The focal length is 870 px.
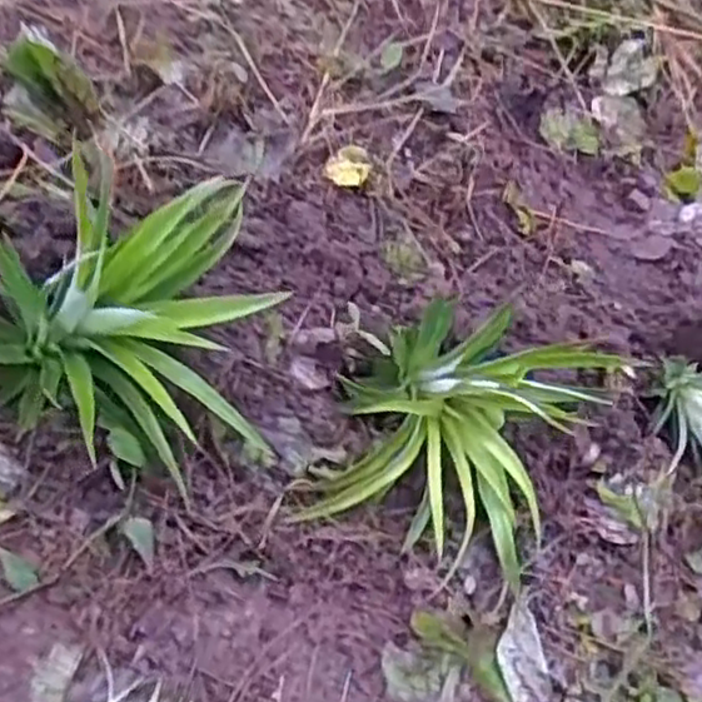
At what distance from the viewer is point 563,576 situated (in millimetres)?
1124

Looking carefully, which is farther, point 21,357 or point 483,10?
point 483,10

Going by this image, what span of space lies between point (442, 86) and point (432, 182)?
201 mm

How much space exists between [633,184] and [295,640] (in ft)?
3.28

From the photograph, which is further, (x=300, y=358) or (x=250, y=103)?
(x=250, y=103)

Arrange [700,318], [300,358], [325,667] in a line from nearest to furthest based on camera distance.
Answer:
[325,667], [300,358], [700,318]

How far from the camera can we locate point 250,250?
3.698 feet

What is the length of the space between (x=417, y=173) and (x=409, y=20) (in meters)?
0.29

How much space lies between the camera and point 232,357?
998mm

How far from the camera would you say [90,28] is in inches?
47.45

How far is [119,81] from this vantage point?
1.20 m

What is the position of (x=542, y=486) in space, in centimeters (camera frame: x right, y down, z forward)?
(25.3, 17.9, 115.3)

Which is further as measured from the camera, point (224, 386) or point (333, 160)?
point (333, 160)

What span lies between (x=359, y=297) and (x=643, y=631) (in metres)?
0.56

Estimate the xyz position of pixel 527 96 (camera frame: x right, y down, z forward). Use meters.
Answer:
(0.291, -0.420, 1.443)

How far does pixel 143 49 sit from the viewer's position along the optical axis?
3.936 feet

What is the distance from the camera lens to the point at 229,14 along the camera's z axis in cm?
129.5

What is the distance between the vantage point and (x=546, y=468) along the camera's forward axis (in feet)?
3.80

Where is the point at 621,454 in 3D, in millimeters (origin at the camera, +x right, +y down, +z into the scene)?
(370, 142, 1198)

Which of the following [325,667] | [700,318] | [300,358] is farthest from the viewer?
[700,318]

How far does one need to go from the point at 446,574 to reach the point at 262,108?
2.228 feet

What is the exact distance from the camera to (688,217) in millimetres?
1525

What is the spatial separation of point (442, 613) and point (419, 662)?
0.06 m
